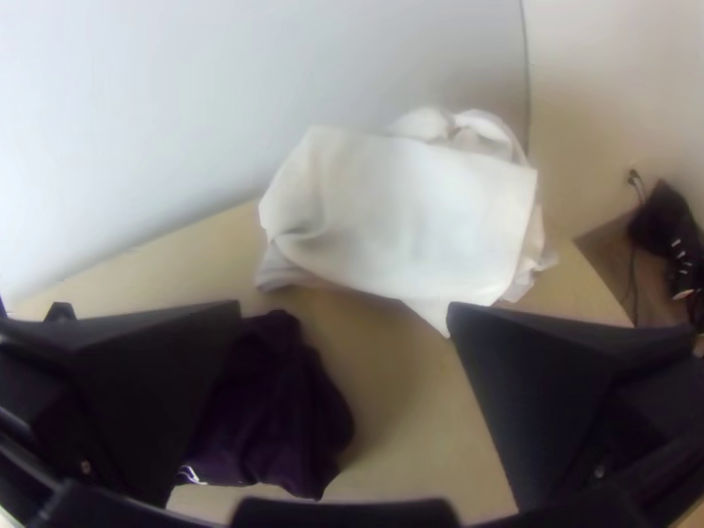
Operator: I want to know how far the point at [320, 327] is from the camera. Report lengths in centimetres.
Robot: 30.9 cm
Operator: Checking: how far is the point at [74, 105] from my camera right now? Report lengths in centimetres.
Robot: 43.5 cm
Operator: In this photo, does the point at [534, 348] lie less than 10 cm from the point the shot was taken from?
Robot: Yes
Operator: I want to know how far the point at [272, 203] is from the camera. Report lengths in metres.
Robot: 0.350 m
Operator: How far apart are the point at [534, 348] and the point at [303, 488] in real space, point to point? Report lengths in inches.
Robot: 7.6 in
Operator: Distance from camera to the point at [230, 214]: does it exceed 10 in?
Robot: Yes
